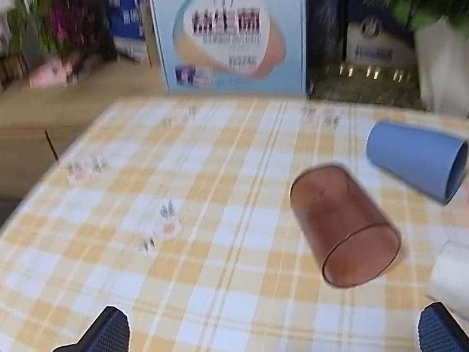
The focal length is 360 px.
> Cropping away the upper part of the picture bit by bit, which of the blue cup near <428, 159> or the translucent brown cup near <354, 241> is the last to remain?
the translucent brown cup
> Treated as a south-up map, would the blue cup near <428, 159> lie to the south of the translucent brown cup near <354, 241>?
yes
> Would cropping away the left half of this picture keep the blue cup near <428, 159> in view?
yes
